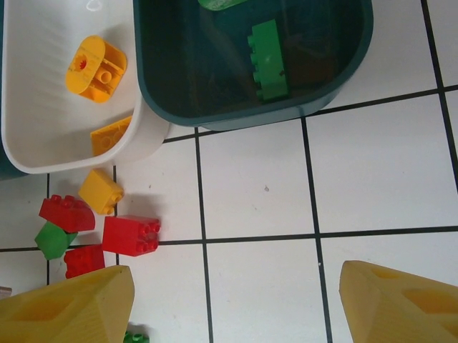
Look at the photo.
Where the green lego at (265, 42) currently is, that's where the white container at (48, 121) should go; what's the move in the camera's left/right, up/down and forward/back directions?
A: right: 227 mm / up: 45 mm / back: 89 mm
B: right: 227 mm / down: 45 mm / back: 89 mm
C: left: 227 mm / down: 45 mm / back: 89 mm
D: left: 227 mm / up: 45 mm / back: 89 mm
A

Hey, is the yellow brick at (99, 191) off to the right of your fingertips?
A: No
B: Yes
A

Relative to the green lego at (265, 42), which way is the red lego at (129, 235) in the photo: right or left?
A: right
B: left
B

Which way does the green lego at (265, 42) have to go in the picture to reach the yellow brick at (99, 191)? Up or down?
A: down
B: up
A

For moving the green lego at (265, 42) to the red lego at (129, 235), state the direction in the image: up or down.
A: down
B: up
A

